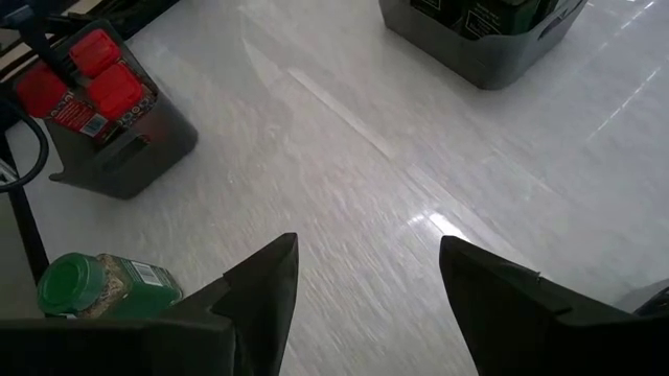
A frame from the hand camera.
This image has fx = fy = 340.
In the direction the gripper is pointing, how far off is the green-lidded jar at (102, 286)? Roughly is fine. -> About 13cm, forward only.
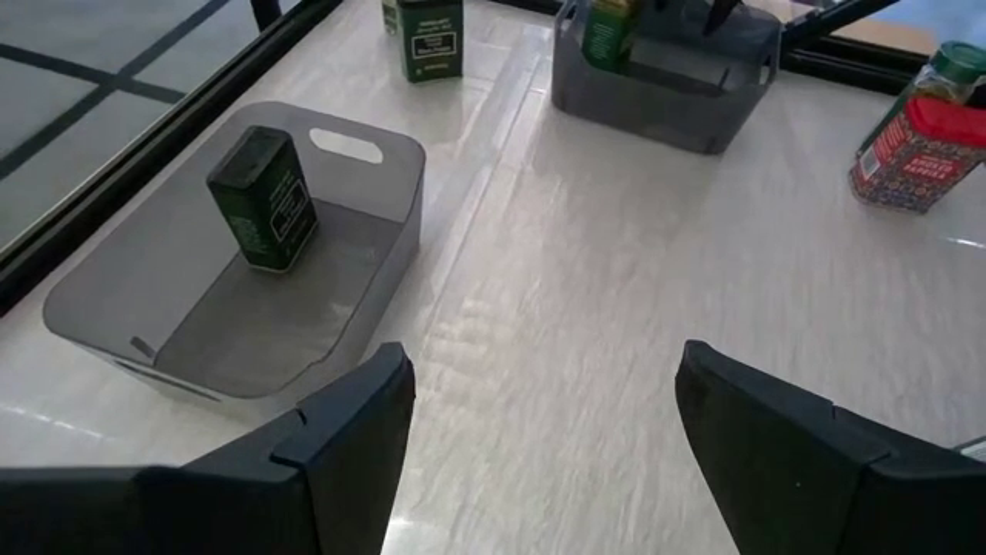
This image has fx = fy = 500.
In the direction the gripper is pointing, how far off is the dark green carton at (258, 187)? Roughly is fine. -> About 23cm, forward only.
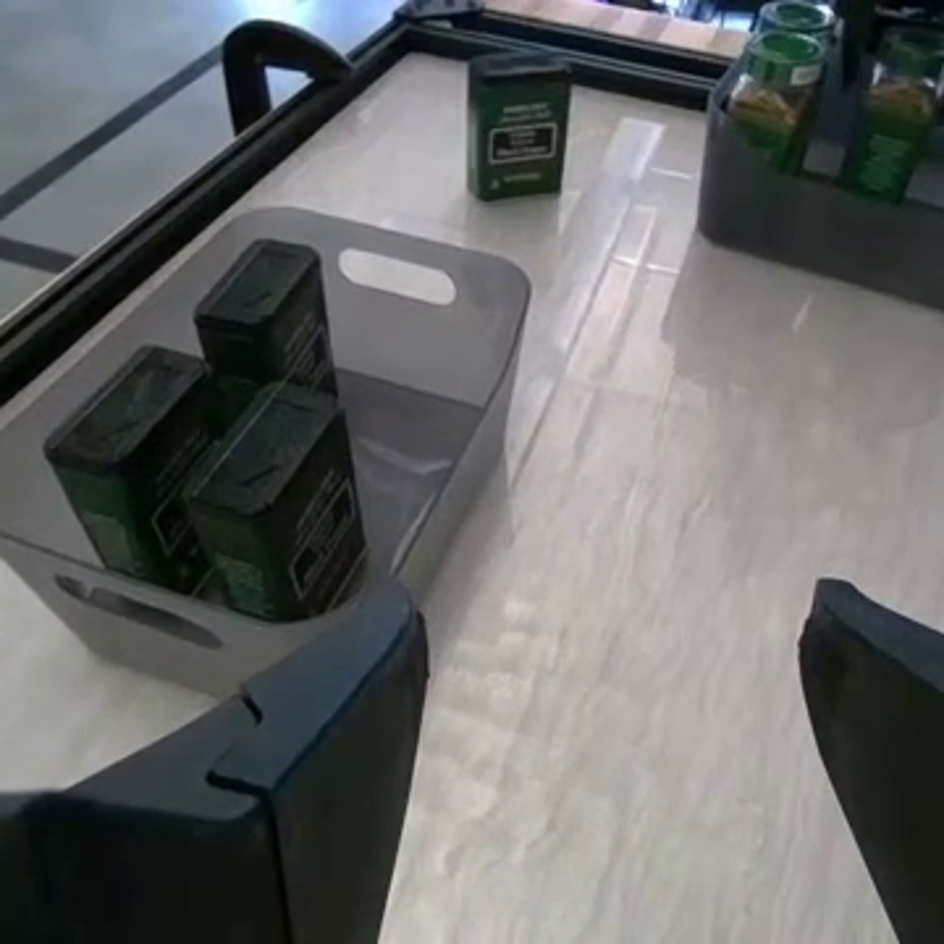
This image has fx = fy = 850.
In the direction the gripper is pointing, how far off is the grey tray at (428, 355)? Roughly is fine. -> About 30cm, forward only.
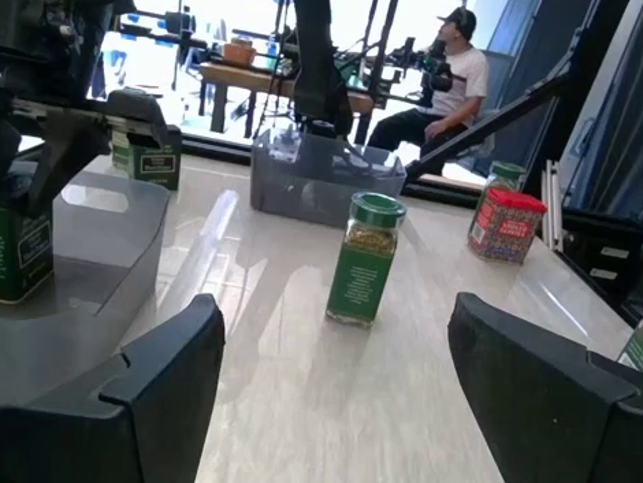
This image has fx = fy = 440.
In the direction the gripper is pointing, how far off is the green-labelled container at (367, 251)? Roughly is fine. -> About 27cm, forward only.
